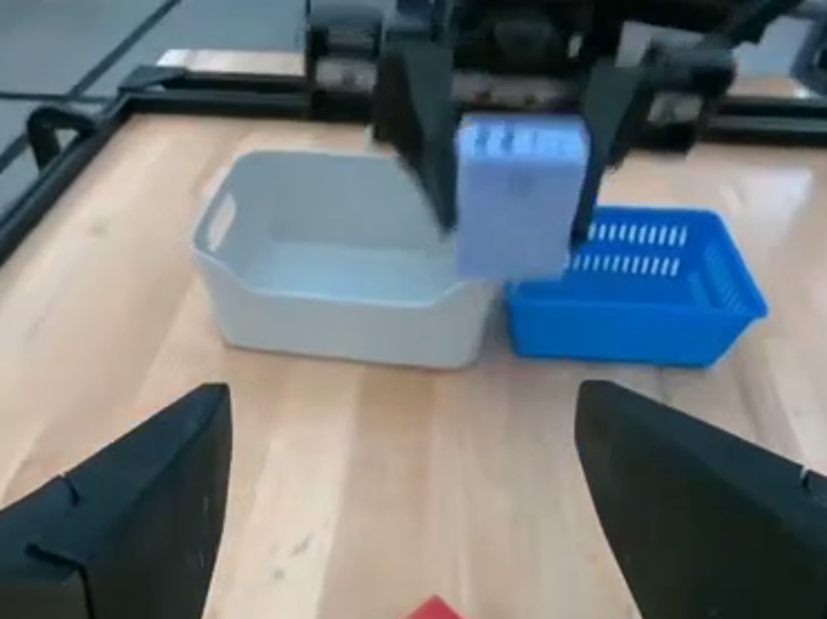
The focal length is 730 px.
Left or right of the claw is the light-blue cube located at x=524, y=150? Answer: right
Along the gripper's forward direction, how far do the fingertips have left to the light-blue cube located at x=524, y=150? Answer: 16.3 cm
